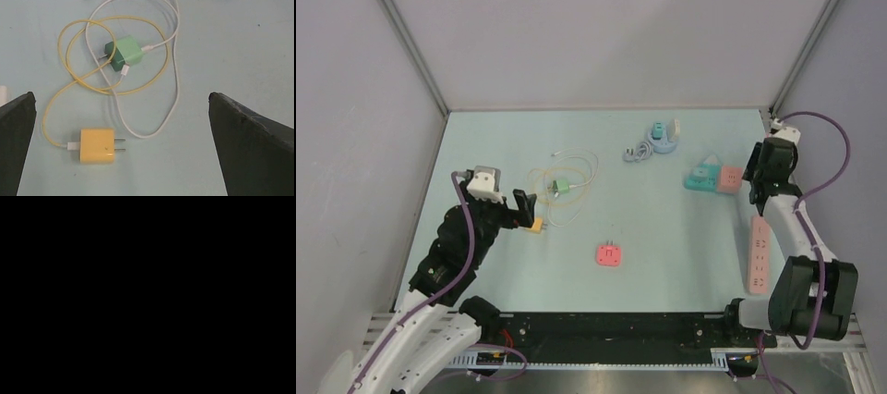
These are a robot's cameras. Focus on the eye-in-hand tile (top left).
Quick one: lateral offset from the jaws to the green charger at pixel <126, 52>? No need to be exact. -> Right 5 millimetres.
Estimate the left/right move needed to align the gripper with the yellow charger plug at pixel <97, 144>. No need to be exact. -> Left 31 millimetres.
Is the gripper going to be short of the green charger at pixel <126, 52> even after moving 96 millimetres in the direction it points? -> Yes.
